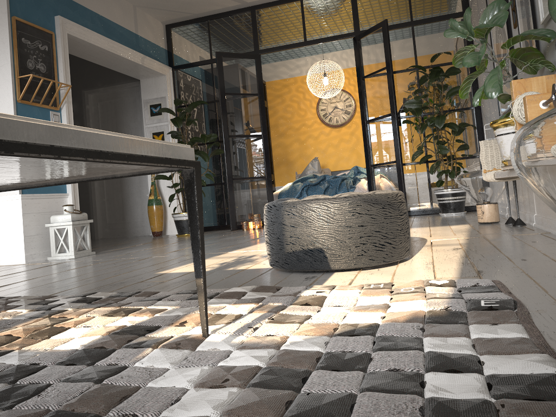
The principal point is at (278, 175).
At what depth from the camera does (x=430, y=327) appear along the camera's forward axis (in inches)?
44.8

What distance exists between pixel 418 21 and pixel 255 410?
19.3ft

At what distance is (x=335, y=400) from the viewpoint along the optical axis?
77cm

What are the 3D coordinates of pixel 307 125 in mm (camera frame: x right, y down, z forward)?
(545, -948, 9012)

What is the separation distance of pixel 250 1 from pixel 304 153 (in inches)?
133

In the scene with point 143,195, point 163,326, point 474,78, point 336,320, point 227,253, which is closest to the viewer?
point 336,320

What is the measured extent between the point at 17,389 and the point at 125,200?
6.60 meters

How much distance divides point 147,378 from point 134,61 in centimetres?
559

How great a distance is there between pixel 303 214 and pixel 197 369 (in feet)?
4.05

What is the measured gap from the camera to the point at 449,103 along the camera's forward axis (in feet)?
18.9

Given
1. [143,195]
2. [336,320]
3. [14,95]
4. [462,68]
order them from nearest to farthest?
[336,320] → [14,95] → [462,68] → [143,195]

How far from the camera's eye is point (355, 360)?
96 centimetres

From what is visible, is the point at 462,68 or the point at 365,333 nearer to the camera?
the point at 365,333

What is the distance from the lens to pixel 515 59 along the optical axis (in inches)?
109

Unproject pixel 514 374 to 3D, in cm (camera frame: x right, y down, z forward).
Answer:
(41, 34, 82)

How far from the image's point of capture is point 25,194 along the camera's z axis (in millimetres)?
4149

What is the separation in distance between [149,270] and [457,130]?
3.73 meters

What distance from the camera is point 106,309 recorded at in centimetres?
166

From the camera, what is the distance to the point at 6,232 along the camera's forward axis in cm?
417

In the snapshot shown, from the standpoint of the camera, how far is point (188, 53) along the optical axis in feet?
22.3

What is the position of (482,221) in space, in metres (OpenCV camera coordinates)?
(1.64, 0.37, 3.86)

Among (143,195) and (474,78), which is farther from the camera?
(143,195)

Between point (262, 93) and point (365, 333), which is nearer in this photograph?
point (365, 333)
